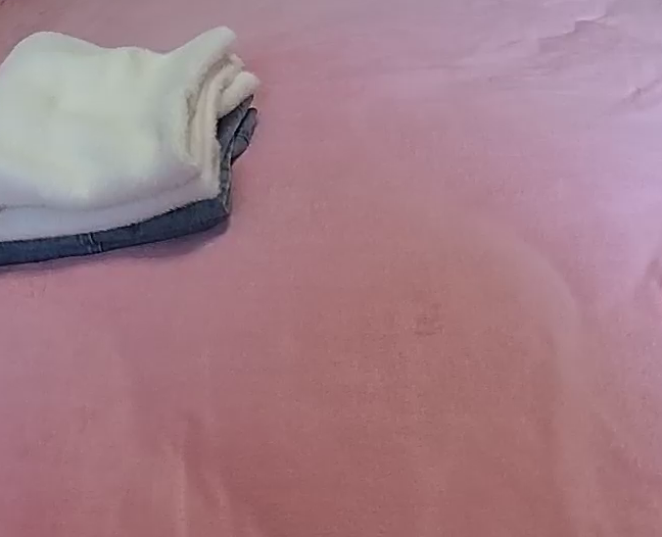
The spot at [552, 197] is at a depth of 56.5 centimeters.
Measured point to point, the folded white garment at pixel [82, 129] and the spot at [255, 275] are 23.1 centimeters apart.
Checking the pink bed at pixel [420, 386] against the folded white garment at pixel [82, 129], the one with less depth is the pink bed.
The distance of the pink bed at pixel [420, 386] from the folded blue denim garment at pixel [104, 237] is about 32.3 centimeters.
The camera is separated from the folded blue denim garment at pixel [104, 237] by 55.7 centimeters.
